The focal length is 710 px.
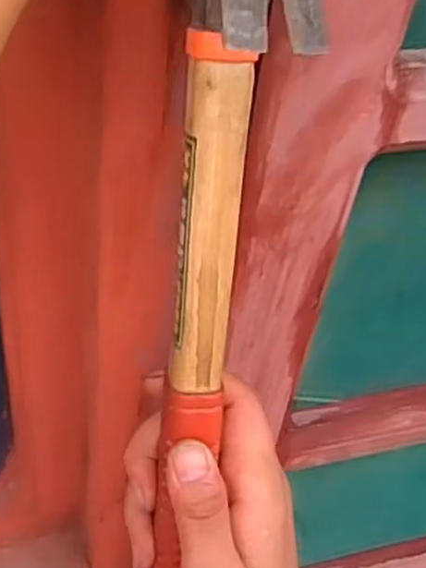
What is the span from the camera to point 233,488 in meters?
0.269

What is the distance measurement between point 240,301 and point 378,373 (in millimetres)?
151

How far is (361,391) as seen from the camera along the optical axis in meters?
0.438

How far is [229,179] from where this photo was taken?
0.230m

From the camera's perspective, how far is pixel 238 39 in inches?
6.72

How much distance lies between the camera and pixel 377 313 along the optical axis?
1.323 feet

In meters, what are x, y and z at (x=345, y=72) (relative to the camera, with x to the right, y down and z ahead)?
(0.046, -0.074, 0.267)

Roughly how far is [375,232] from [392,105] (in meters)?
0.079

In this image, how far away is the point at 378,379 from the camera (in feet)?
1.444

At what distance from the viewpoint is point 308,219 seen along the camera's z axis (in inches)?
12.12

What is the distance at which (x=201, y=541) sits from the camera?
0.820 ft

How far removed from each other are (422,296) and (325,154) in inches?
6.14

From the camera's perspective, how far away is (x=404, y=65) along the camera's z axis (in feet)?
0.963

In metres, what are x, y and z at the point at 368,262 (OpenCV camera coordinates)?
(0.077, -0.009, 0.368)

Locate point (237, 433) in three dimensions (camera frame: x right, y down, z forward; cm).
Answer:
(0.9, 5.9, 27.6)

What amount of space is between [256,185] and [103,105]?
68 mm

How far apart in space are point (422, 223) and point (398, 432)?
0.490 feet
